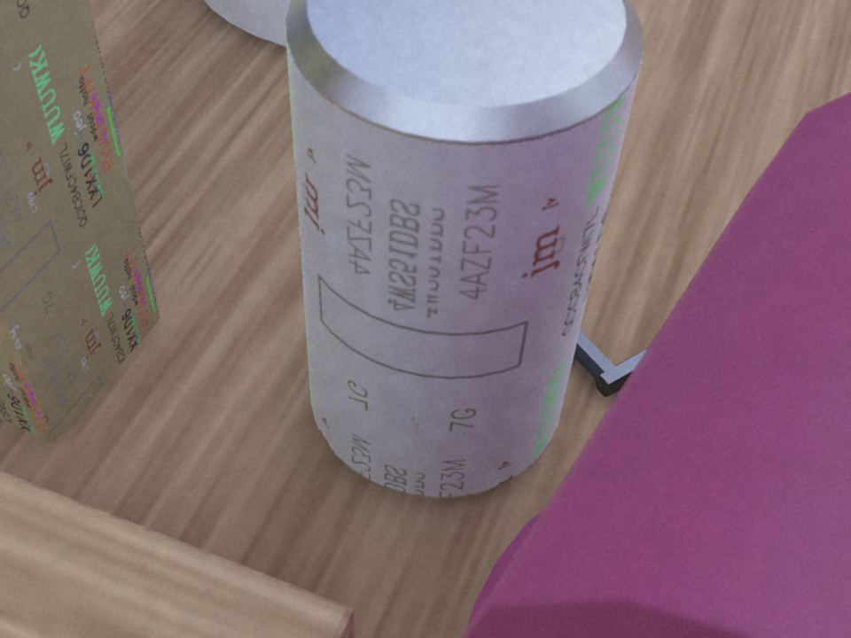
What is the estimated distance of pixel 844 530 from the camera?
0.338 ft

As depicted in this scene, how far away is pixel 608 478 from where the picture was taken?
127mm

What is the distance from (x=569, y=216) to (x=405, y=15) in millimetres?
47

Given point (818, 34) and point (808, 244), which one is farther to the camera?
point (818, 34)

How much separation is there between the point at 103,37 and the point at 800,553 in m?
0.345

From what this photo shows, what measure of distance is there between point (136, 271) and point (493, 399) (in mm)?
105

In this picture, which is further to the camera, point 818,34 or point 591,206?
point 818,34

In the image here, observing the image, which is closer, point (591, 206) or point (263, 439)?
point (591, 206)

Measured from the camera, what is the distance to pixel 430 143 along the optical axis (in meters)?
0.183

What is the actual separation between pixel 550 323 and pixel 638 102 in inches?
6.81

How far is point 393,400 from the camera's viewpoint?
0.241m

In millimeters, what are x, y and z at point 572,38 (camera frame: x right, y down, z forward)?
(26, -50, 195)

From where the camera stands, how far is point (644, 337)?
310 mm

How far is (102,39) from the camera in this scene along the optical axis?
388 mm

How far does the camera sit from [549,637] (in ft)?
0.393

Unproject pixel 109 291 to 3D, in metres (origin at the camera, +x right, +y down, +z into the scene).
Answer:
(-0.079, -0.007, 0.277)

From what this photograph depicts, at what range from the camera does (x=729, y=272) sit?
15.1 centimetres
